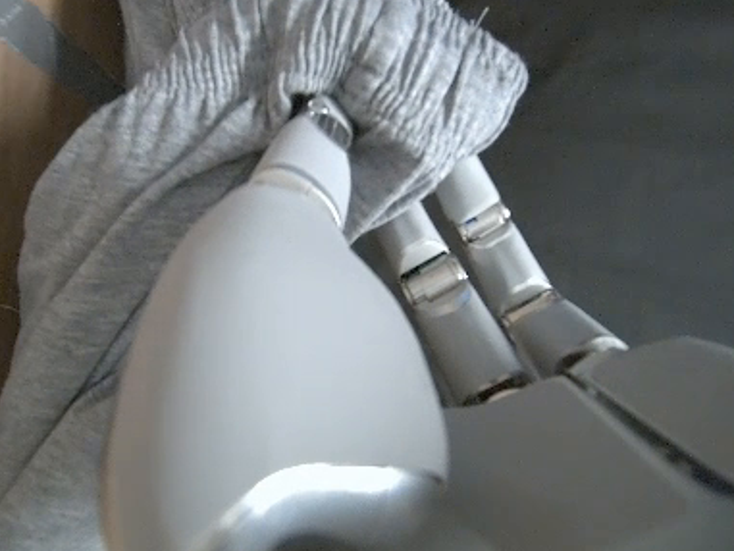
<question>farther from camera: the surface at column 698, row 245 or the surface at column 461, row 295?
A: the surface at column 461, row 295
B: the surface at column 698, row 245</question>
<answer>B: the surface at column 698, row 245</answer>
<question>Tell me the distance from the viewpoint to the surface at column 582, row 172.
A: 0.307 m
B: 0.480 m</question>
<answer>B: 0.480 m</answer>
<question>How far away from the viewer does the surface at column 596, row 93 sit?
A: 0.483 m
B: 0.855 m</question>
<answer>A: 0.483 m</answer>
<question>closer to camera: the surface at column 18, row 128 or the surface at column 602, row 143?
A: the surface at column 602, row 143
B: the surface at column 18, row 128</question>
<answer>B: the surface at column 18, row 128</answer>
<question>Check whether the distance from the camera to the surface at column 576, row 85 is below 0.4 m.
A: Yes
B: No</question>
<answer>B: No</answer>
